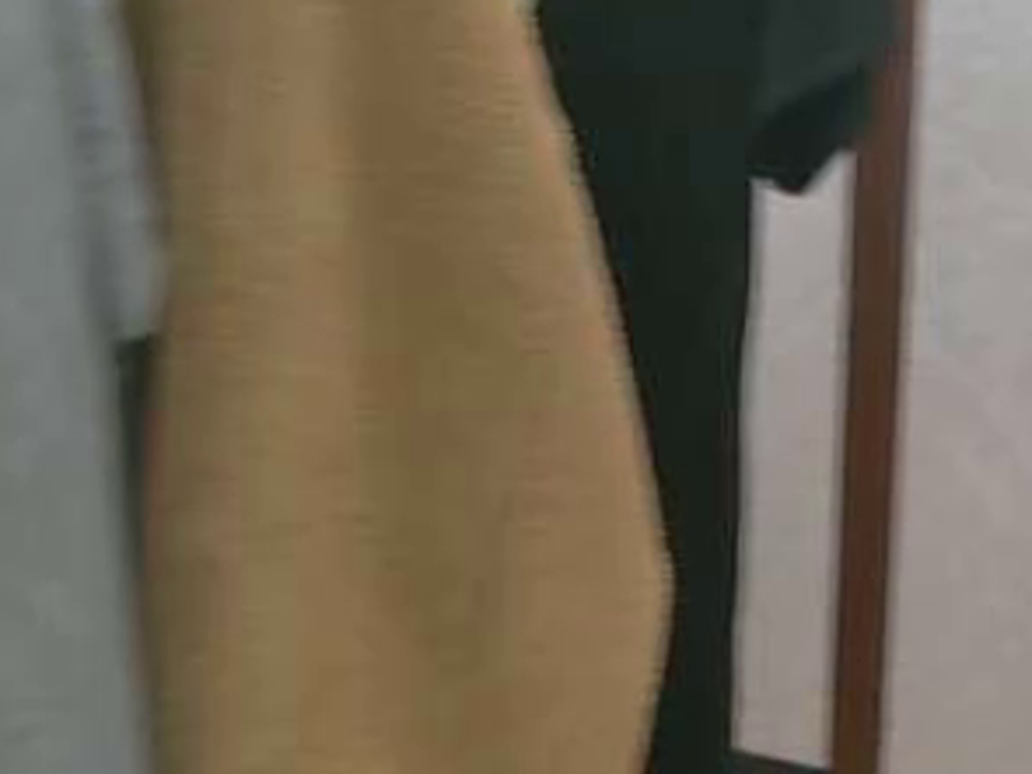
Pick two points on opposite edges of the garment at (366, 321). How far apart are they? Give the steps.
Actual size ≈ 13.1 cm
Endpoints: (160, 338), (610, 303)
Size in pixels = sqrt((610 - 160)^2 + (338 - 303)^2) = 451 px
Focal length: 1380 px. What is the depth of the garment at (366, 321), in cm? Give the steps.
Distance from the camera = focal length * actual size / size in pixels = 1380 * 13.1 / 451 = 40.1 cm
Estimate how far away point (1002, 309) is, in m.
1.747
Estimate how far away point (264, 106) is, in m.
0.372
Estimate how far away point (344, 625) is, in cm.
41.3
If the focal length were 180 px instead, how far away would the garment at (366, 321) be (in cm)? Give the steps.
Distance from the camera = focal length * actual size / size in pixels = 180 * 13.1 / 451 = 5.2 cm
